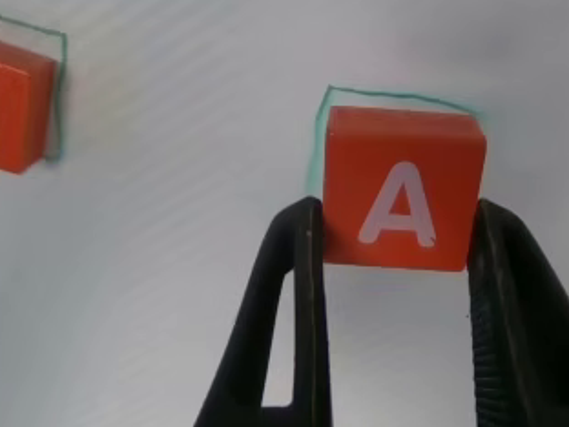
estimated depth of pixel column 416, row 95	16 centimeters
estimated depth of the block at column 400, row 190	11 centimeters
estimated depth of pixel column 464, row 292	19 centimeters
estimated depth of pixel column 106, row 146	17 centimeters
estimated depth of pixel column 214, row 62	16 centimeters
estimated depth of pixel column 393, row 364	20 centimeters
